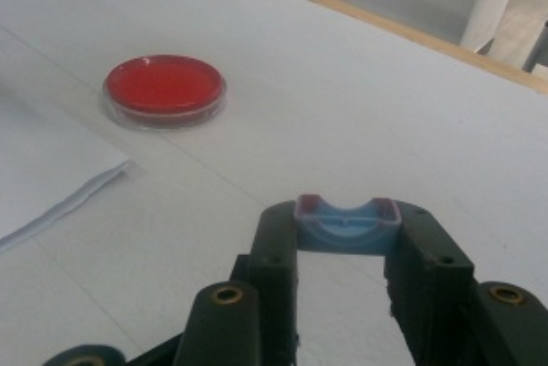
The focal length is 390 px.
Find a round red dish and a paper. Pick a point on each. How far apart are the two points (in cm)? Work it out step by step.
Round red dish: pixel (165, 91), depth: about 25.3 cm
Paper: pixel (23, 163), depth: about 19.8 cm
Offset in the image plane: about 7.6 cm
Depth offset = 25.3 - 19.8 = 5.5 cm
Straight-line distance = sqrt(offset in the image plane^2 + depth offset^2) = sqrt(7.6^2 + 5.5^2) = 9.4 cm
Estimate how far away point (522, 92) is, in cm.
35.3
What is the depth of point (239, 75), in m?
0.309
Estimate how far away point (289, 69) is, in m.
0.327
